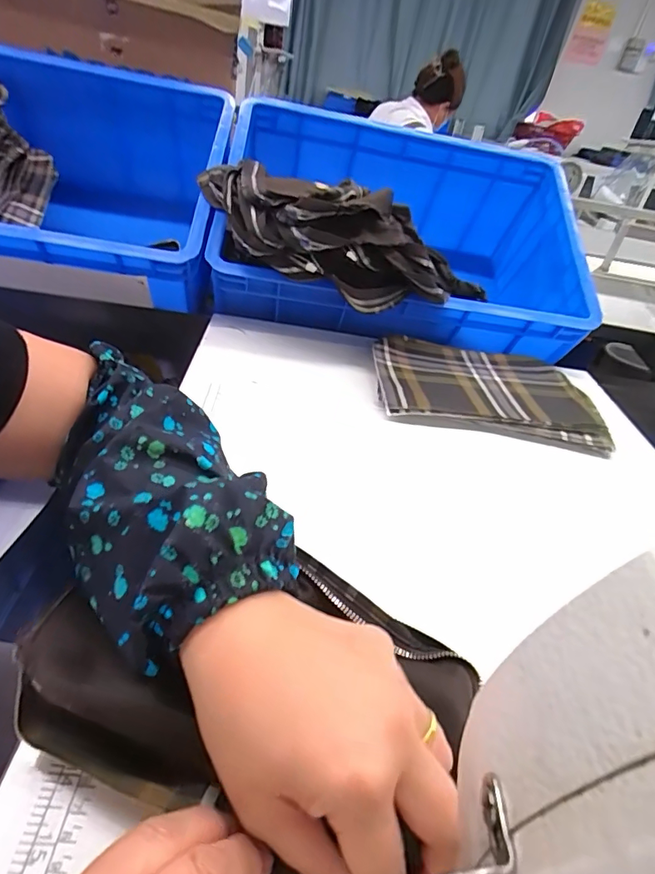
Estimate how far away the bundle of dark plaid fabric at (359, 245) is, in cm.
58.0
